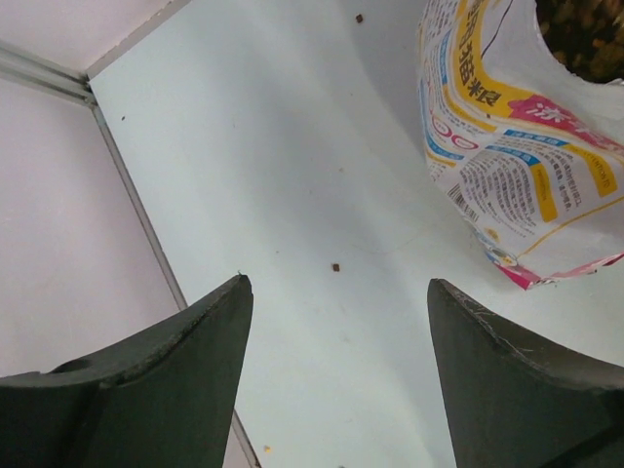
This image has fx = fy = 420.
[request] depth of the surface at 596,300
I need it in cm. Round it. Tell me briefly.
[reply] The distance from the camera to the surface at 596,300 is 39 cm.
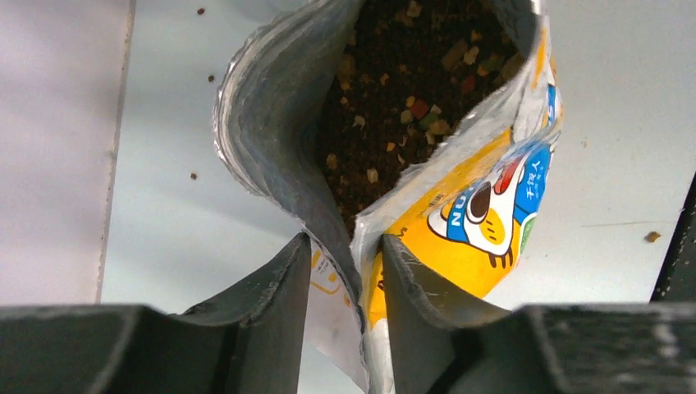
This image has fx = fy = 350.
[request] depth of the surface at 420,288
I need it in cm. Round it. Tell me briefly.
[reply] The distance from the camera to the surface at 420,288 is 9 cm.
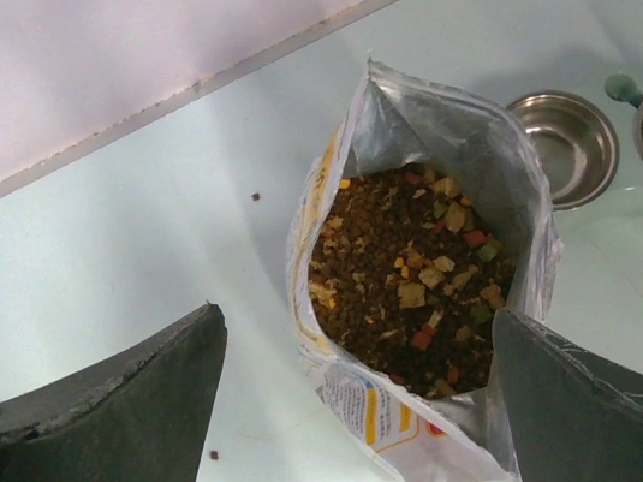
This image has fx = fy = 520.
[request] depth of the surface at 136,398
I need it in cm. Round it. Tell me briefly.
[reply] The distance from the camera to the surface at 136,398 is 9 cm.
